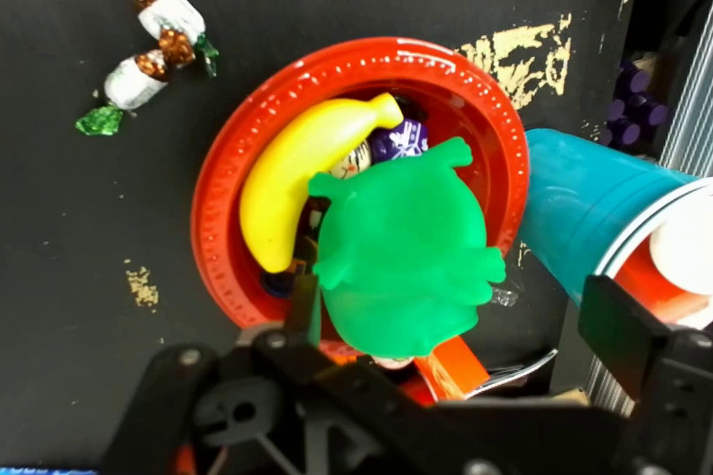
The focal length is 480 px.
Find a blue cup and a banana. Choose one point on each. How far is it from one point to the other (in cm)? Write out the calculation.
Blue cup: pixel (592, 204), depth ≈ 21.7 cm
Banana: pixel (285, 178), depth ≈ 20.6 cm
Offset in the image plane ≈ 13.6 cm
Depth offset = 21.7 - 20.6 = 1.1 cm
Straight-line distance = sqrt(offset in the image plane^2 + depth offset^2) = sqrt(13.6^2 + 1.1^2) = 13.6 cm
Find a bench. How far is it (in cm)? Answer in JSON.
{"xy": [32, 264], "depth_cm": 25.3}
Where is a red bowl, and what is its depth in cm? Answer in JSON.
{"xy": [216, 204], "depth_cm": 20.8}
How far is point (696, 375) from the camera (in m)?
0.095
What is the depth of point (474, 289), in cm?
18.2
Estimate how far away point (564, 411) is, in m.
0.094
